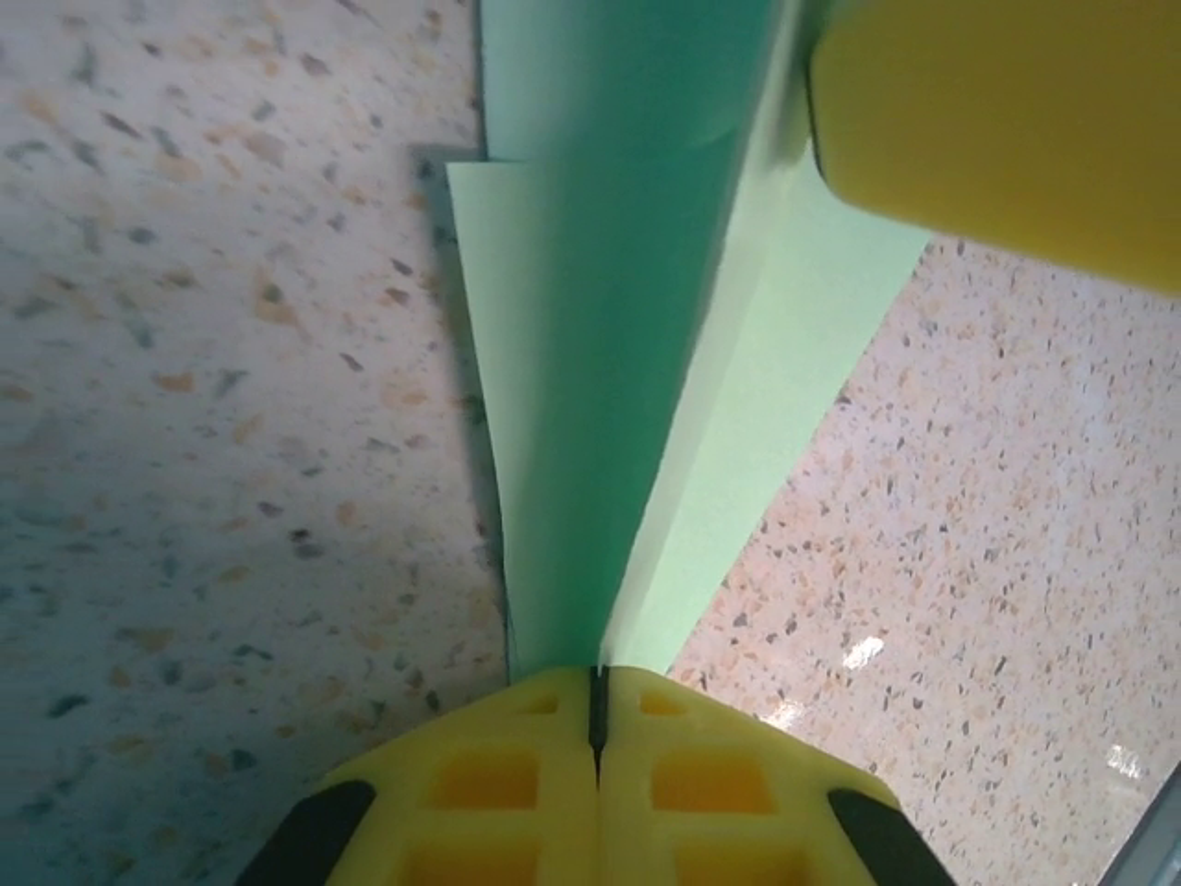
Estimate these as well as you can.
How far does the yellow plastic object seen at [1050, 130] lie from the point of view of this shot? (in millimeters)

48

